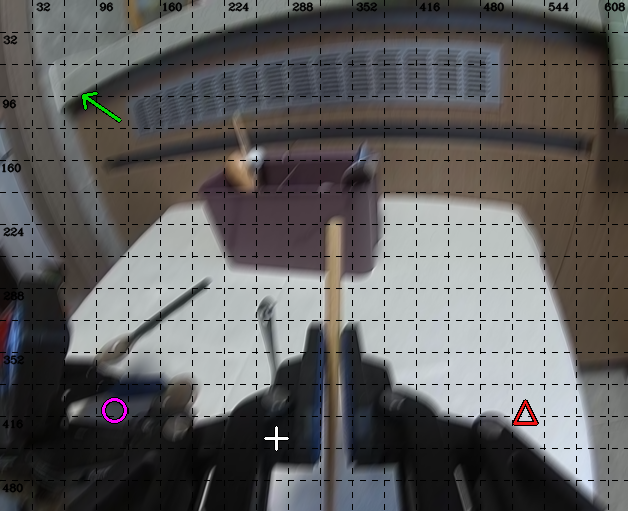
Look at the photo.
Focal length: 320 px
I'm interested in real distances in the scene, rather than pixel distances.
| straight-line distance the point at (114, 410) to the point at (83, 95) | 59.3 cm |
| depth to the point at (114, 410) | 23.3 cm |
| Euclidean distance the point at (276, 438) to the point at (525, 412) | 20.9 cm |
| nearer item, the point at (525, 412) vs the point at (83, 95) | the point at (525, 412) |
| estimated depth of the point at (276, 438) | 6.8 cm |
